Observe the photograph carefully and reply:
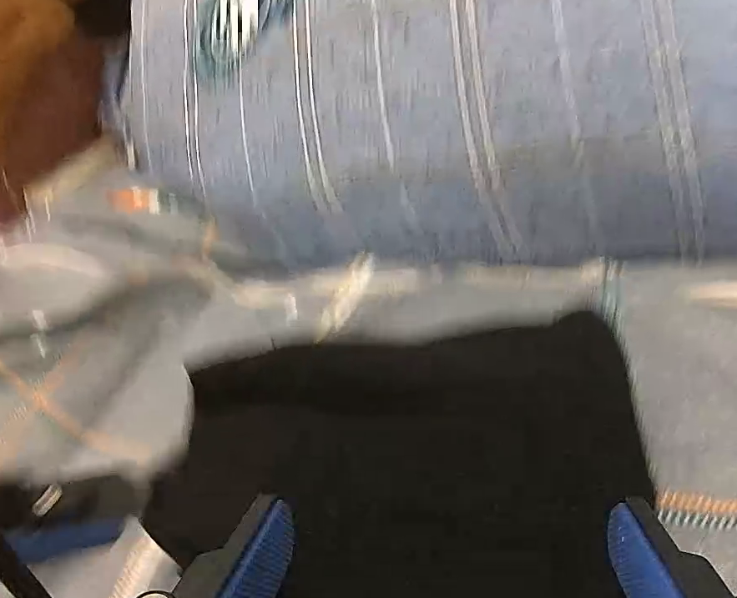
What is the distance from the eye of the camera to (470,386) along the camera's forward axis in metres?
0.215

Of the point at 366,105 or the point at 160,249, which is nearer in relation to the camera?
the point at 366,105

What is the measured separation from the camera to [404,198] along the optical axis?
443 mm

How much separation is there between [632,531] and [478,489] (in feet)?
0.319

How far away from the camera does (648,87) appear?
0.318 metres

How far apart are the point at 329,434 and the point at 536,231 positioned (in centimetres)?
26.9

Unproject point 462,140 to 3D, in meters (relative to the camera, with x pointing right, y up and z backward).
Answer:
(0.073, 0.130, -0.400)

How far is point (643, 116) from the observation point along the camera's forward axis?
0.327 meters

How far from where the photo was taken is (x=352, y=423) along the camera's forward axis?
0.716ft

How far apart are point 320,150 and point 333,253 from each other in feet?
0.336

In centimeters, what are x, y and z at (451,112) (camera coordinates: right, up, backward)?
(6.3, 15.3, -39.6)

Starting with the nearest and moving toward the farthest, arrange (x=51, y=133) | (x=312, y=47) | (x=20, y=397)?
(x=20, y=397) < (x=312, y=47) < (x=51, y=133)

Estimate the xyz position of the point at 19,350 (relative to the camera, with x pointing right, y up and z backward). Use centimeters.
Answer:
(-30.5, -3.3, -37.0)

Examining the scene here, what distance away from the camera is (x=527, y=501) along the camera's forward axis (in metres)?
0.171

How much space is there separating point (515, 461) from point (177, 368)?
12.64 inches

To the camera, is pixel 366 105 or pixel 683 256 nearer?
pixel 683 256

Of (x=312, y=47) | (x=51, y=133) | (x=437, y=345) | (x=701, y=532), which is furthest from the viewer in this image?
(x=51, y=133)

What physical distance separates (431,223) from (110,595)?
37.5cm

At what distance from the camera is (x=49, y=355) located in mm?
383

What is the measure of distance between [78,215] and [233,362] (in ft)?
1.236

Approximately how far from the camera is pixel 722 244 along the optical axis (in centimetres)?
33.3

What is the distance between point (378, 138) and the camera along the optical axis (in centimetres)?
43.3

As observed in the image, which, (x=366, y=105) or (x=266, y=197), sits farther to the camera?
(x=266, y=197)
